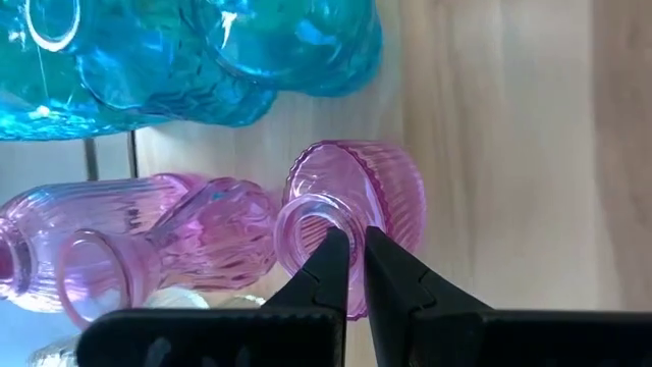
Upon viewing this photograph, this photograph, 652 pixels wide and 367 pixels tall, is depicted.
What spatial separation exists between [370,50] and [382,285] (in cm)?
11.9

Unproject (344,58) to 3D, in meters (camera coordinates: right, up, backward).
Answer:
(0.007, 0.054, -0.139)

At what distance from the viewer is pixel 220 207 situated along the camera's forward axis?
6.79 inches

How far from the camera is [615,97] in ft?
0.598

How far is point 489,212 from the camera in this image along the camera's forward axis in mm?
209

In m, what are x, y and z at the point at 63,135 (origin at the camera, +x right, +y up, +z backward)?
(-0.133, 0.026, -0.164)

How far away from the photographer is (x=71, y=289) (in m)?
0.131

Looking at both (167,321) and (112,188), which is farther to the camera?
(112,188)

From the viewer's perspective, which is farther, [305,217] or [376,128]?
[376,128]

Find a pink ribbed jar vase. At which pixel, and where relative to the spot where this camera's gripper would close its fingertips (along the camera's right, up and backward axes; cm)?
(350, 204), offset (-0.2, 1.3, -0.7)

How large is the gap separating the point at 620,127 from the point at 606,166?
2.2cm

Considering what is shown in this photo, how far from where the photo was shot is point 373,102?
0.185 m

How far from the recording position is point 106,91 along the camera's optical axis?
13.3 centimetres

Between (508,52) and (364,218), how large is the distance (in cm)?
15.8

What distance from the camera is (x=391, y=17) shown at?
22.0cm

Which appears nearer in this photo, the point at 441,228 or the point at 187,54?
the point at 187,54

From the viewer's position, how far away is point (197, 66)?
13.9 cm
